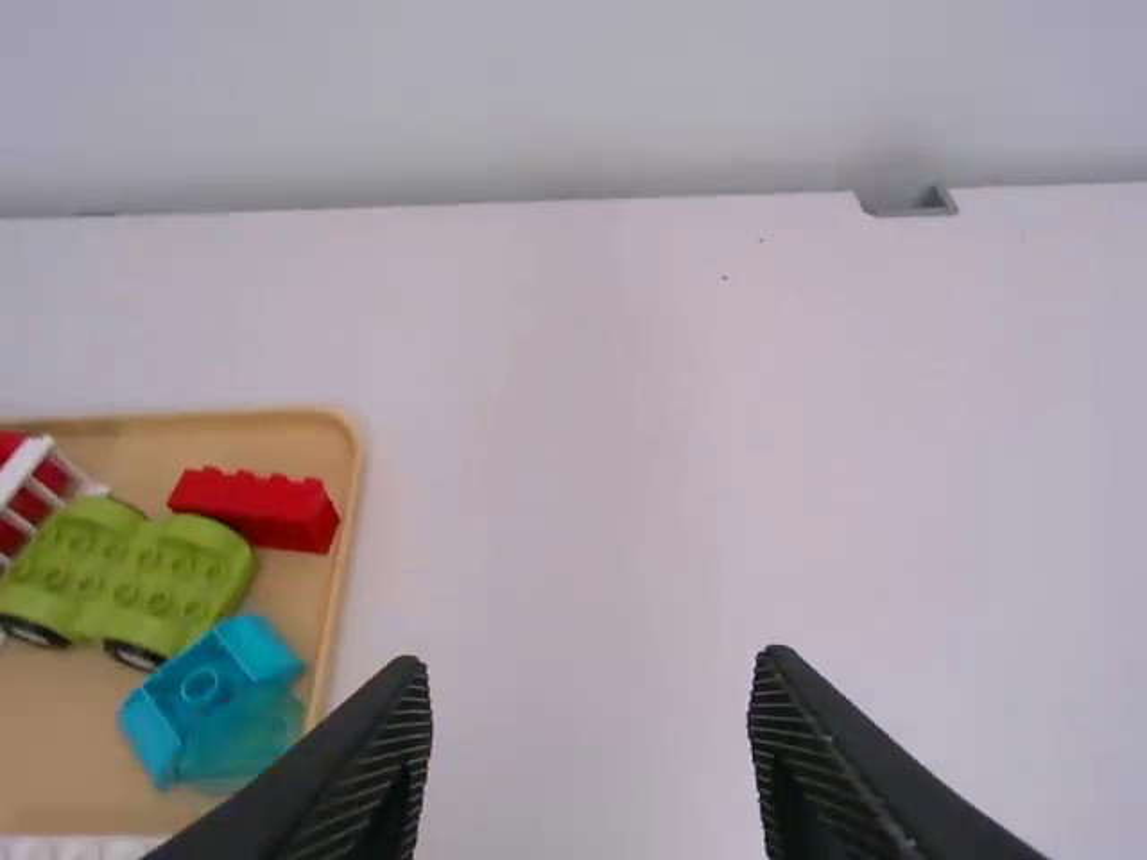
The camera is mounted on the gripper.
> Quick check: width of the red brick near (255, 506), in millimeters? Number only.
30
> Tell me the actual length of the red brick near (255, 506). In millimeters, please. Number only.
70
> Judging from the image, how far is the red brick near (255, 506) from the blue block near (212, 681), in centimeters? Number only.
7.2
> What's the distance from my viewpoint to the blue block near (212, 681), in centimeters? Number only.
26.0
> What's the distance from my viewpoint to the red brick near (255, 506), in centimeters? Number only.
29.5
